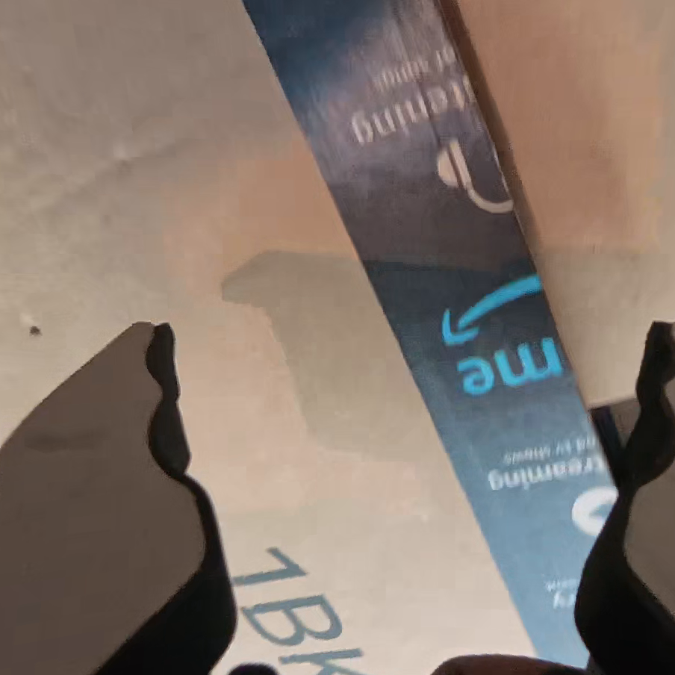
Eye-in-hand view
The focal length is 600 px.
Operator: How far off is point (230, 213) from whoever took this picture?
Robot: 15.2 cm
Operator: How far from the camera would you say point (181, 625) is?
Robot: 6.9 cm
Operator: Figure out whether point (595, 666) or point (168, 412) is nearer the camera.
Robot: Point (595, 666)
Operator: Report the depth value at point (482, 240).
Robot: 13.6 cm
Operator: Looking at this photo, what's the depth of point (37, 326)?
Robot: 19.1 cm
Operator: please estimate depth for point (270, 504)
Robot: 20.1 cm
